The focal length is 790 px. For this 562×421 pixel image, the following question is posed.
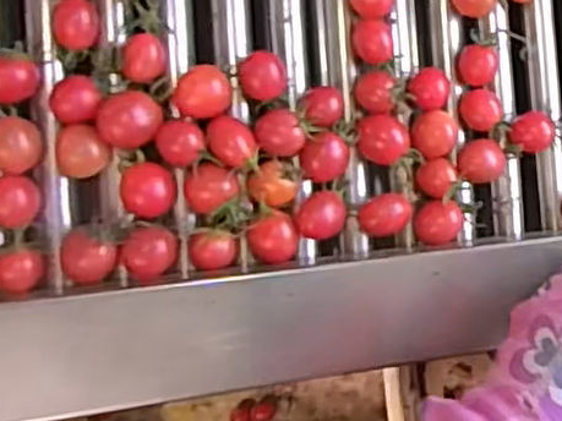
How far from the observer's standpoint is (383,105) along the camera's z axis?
456mm

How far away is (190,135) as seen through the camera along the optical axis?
0.45 meters

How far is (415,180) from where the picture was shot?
1.560 feet

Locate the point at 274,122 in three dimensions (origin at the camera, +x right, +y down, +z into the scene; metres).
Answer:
(-0.001, -0.050, 0.458)

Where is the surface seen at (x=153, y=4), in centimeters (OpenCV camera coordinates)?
(-6.7, -11.6, 46.2)

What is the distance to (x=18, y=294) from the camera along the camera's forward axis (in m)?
0.47

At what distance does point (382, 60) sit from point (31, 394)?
249mm

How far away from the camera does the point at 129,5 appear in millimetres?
462

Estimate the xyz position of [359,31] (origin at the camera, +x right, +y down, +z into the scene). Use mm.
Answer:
(46, -106, 466)

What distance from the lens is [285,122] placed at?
457 millimetres

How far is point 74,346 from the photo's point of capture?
0.46m

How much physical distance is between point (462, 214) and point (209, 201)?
145mm

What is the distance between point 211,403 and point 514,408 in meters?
0.95

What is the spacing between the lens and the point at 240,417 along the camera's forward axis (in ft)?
4.07

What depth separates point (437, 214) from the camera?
0.46 meters
